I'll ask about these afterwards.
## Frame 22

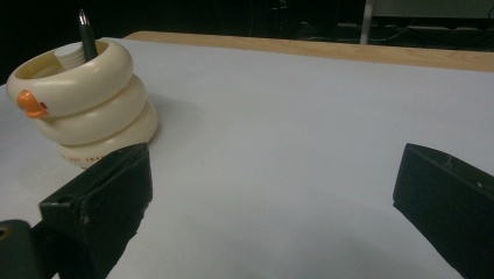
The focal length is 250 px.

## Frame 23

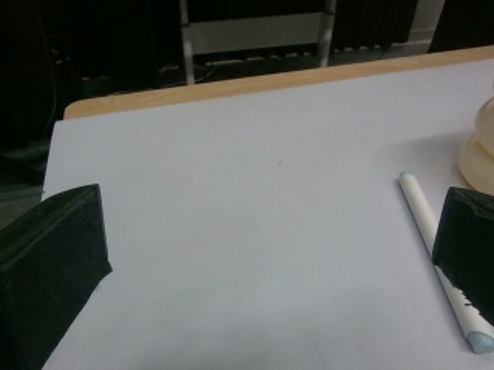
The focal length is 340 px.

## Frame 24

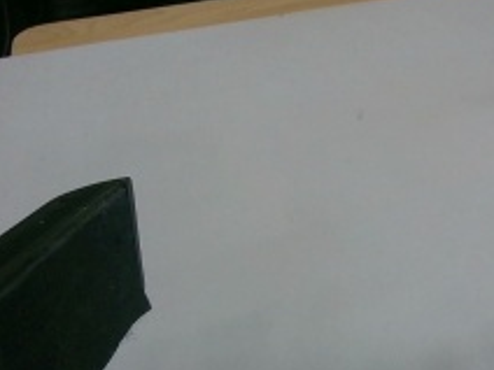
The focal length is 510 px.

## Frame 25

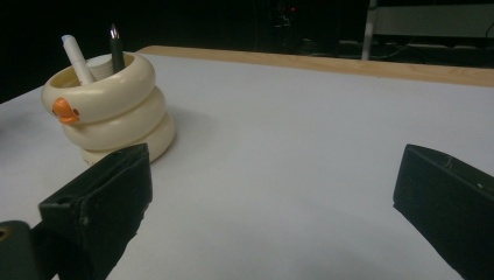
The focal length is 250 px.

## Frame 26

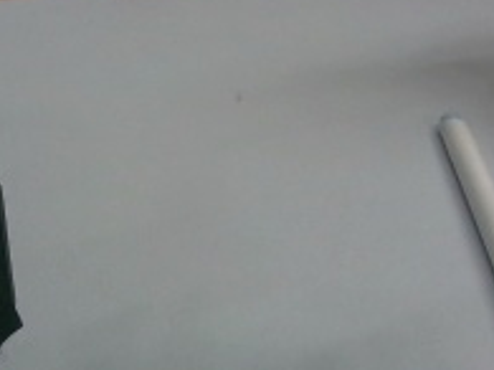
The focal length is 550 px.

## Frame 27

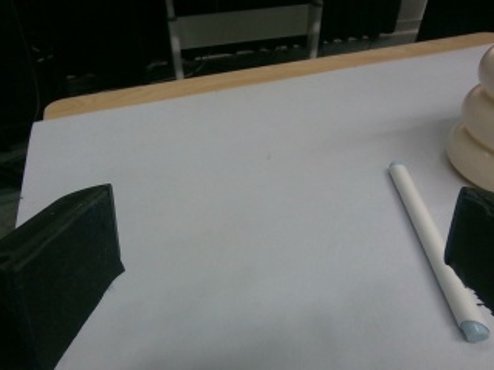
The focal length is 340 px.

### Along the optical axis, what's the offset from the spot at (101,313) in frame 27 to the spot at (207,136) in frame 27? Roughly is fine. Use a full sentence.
The distance from the camera to the spot at (207,136) in frame 27 minus the distance to the spot at (101,313) in frame 27 comes out to 0.14 metres.

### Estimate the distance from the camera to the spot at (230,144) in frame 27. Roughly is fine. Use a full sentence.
The distance from the camera to the spot at (230,144) in frame 27 is 0.31 metres.

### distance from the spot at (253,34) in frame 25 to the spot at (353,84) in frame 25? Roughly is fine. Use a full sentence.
The distance separating the spot at (253,34) in frame 25 and the spot at (353,84) in frame 25 is roughly 1.30 metres.

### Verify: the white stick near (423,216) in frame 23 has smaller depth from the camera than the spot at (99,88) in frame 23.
yes

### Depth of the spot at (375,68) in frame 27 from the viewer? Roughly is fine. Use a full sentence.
The distance from the camera to the spot at (375,68) in frame 27 is 0.45 metres.

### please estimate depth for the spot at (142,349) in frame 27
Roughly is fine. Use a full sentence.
The spot at (142,349) in frame 27 lies at roughly 0.17 metres from the camera.

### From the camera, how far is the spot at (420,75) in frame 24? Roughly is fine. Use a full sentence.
Relative to the camera, the spot at (420,75) in frame 24 sits at a depth of 0.31 metres.

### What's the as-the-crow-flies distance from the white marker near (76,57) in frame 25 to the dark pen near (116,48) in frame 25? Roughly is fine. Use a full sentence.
The actual distance between the white marker near (76,57) in frame 25 and the dark pen near (116,48) in frame 25 is close to 0.04 metres.

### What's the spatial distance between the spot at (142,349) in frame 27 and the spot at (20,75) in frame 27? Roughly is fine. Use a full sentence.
distance from the spot at (142,349) in frame 27 to the spot at (20,75) in frame 27 is roughly 1.32 metres

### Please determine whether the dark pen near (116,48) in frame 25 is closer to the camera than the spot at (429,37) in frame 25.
yes

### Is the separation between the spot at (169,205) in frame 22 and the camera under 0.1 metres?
no

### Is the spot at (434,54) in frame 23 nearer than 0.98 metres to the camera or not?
yes

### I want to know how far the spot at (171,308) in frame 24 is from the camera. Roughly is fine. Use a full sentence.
The spot at (171,308) in frame 24 is at a depth of 0.20 metres.

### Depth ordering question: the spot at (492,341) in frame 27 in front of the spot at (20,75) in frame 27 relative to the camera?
yes

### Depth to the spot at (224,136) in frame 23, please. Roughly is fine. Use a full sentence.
The depth of the spot at (224,136) in frame 23 is 0.34 metres.

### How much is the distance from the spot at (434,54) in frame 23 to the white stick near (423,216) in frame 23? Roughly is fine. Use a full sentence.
Measured in 3D, the distance from the spot at (434,54) in frame 23 to the white stick near (423,216) in frame 23 is 0.49 metres.

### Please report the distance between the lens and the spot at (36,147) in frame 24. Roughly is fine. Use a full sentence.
From where the picture was taken, the spot at (36,147) in frame 24 is about 0.29 metres away.

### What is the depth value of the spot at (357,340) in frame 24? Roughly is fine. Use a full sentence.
From the look of it, the spot at (357,340) in frame 24 is 0.18 metres from the camera.

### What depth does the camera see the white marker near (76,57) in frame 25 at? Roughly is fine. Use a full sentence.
Seen from the camera, the white marker near (76,57) in frame 25 lies at a depth of 0.24 metres.

